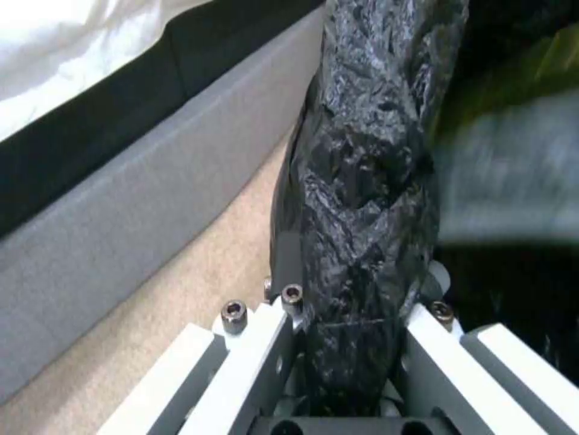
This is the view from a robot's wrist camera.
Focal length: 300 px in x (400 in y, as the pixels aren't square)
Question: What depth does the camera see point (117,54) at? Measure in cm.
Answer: 37.5 cm or so.

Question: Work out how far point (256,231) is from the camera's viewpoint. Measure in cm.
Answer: The depth is 58.8 cm.

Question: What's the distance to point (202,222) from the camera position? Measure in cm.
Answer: Approximately 59.4 cm.

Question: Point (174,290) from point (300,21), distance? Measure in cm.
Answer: I'd say 56.0 cm.

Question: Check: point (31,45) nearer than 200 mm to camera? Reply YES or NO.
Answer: NO

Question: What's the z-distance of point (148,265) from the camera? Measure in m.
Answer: It's about 0.530 m away.

